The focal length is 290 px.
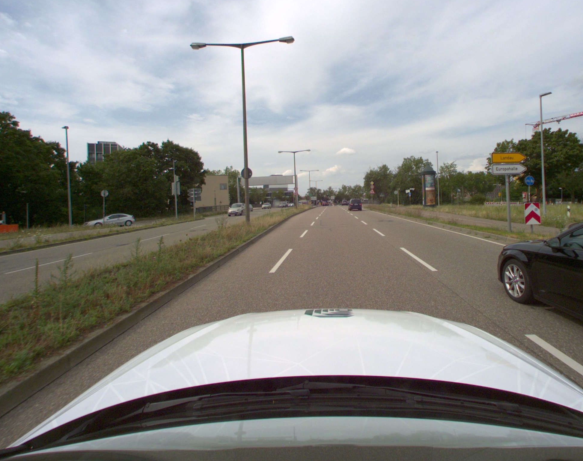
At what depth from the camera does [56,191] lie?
43335 mm

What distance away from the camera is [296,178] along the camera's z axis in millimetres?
60085

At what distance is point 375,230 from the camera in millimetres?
13938

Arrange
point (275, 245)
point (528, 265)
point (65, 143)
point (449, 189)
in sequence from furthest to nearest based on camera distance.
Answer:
point (449, 189), point (65, 143), point (275, 245), point (528, 265)

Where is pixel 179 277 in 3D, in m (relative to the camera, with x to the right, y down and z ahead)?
(-1.96, 0.81, 5.64)

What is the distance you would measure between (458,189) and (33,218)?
63135 millimetres

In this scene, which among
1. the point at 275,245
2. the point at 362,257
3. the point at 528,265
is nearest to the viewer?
the point at 528,265

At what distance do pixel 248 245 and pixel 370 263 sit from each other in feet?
15.8

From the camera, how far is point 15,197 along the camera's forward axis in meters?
38.0

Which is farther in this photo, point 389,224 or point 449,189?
point 449,189

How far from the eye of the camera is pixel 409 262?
678 cm

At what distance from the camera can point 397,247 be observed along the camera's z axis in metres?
8.85

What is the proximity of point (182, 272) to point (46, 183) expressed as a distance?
134 ft

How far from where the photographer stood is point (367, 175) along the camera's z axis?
237 feet

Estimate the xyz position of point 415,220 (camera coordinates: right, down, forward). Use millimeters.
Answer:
(8774, -679, 19664)

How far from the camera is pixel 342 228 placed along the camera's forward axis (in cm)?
1527

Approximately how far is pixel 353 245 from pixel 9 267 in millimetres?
10321

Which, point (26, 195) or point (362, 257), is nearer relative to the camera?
point (362, 257)

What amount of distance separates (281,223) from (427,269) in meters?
14.8

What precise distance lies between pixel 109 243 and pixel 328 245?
10.7m

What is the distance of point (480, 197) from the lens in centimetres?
5971

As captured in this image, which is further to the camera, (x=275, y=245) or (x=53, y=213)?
(x=53, y=213)

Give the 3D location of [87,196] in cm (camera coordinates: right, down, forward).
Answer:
(-2646, -464, 4135)
